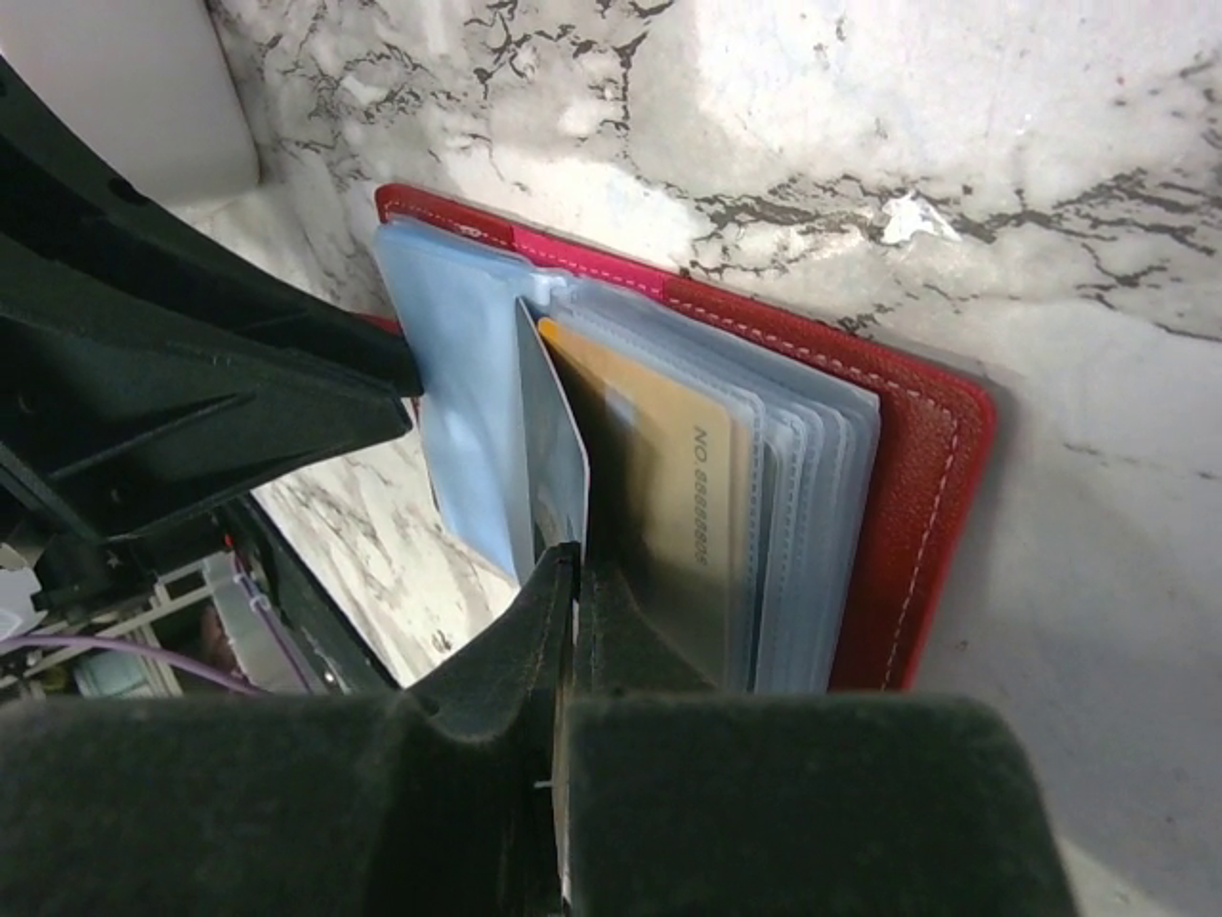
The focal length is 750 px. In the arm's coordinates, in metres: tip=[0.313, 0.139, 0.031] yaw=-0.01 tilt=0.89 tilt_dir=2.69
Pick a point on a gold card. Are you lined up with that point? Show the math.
Gold card: pixel (669, 447)
Where the gripper would land if lowered straight down: (656, 523)
Error right in the image ~ 0.022 m
Error up in the image ~ 0.035 m
Image right, in the arm's axes = (cos(yaw), sin(yaw)) = (cos(-0.01), sin(-0.01)) = (1.000, -0.010)
Image up, in the arm's axes = (-sin(yaw), cos(yaw)) = (0.010, 1.000)
Move = error right * image right + error up * image up = 0.022 * (1.000, -0.010) + 0.035 * (0.010, 1.000) = (0.022, 0.035) m
Target = tip + move = (0.313, 0.139) + (0.022, 0.035) = (0.335, 0.174) m
Length of the move = sqrt(0.022**2 + 0.035**2) = 0.041 m
Lined up (within 0.02 m)? 0.041 >= 0.02, so no
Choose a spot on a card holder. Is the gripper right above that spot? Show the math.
Card holder: pixel (940, 419)
Where the gripper would land if lowered straight down: (656, 523)
Error right in the image ~ 0.058 m
Error up in the image ~ 0.049 m
Image right, in the arm's axes = (cos(yaw), sin(yaw)) = (cos(-0.01), sin(-0.01)) = (1.000, -0.010)
Image up, in the arm's axes = (-sin(yaw), cos(yaw)) = (0.010, 1.000)
Move = error right * image right + error up * image up = 0.058 * (1.000, -0.010) + 0.049 * (0.010, 1.000) = (0.058, 0.048) m
Target = tip + move = (0.313, 0.139) + (0.058, 0.048) = (0.371, 0.187) m
Length of the move = sqrt(0.058**2 + 0.048**2) = 0.075 m
Lined up (within 0.02 m)? 0.075 >= 0.02, so no
